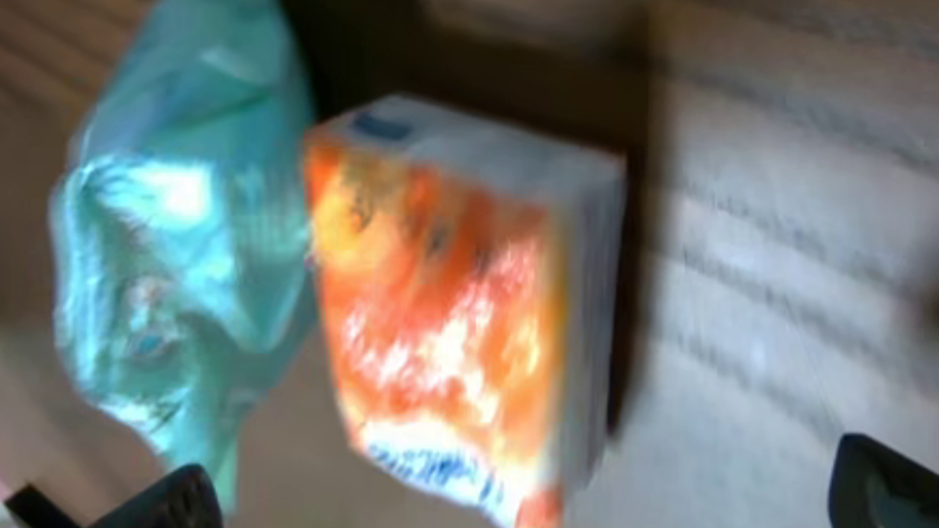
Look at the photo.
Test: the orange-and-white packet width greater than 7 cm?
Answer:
no
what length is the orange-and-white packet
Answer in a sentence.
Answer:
The span of the orange-and-white packet along its longest direction is 7 cm.
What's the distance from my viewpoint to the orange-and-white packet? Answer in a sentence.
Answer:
The orange-and-white packet has a depth from the camera of 10 cm.
